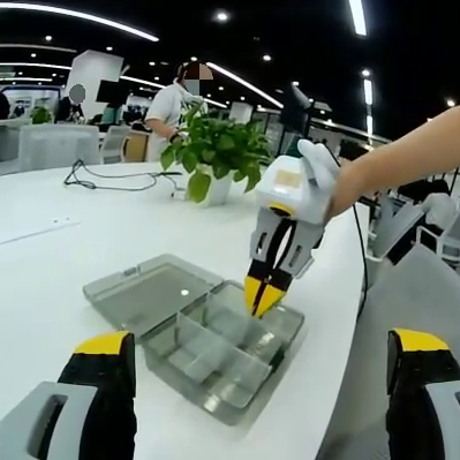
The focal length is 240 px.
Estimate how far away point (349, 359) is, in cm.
29.7
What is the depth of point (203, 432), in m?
0.151
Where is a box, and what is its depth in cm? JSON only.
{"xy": [219, 357], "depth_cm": 21.0}
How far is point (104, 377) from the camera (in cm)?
6.1
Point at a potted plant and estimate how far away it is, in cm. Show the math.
Position in the image: (212, 155)
Edge pixels: (189, 199), (238, 123)
Size in pixels = sqrt((238 - 189)^2 + (199 - 123)^2) = 90 px
Actual size: about 26.8 cm
Distance = focal length * actual size / size in pixels = 240 * 26.8 / 90 = 71.5 cm
